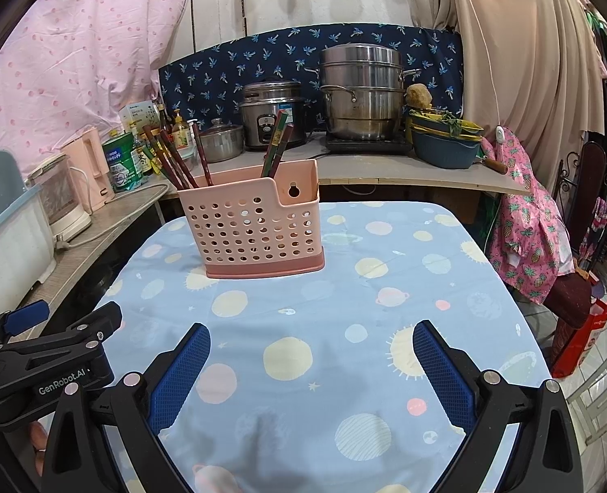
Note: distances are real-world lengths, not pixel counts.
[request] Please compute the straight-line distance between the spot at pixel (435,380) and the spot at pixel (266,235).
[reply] 27.5 centimetres
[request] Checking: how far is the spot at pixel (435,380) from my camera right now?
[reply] 7.9 centimetres
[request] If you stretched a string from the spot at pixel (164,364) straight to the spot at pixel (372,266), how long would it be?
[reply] 31.5 centimetres
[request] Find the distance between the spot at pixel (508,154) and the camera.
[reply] 66.4 centimetres
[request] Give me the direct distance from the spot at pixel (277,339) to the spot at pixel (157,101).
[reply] 134.6 centimetres
